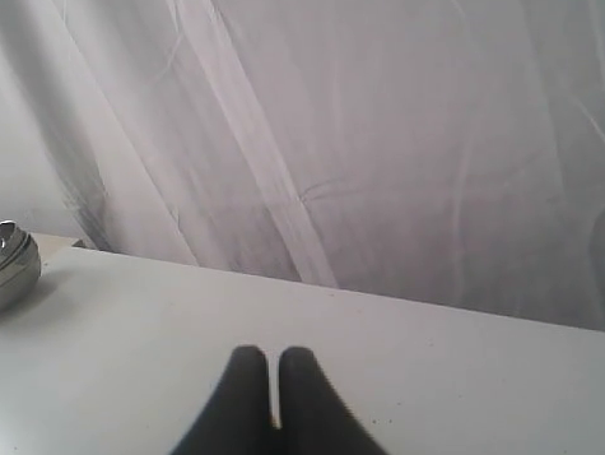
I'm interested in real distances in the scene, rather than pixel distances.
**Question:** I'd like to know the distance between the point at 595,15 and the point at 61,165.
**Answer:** about 87.7 cm

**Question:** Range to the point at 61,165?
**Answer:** about 106.4 cm

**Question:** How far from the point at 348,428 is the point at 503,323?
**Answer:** about 45.0 cm

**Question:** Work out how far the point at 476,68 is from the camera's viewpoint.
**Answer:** about 50.3 cm

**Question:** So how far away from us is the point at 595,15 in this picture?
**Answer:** about 43.1 cm

